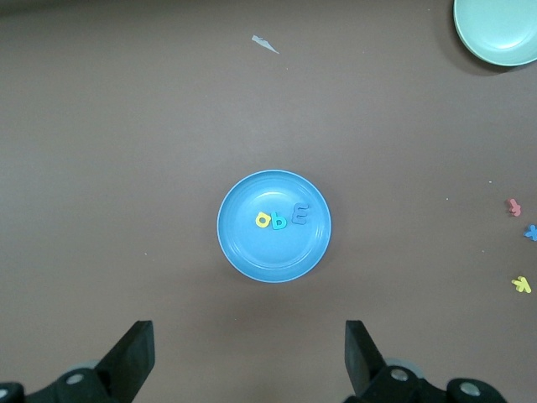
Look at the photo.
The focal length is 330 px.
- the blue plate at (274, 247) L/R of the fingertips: right
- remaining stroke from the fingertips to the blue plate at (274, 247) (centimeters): 41
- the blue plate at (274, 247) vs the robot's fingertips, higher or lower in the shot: higher
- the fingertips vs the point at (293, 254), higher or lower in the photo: lower
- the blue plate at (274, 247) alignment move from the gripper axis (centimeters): right: 2 / down: 5
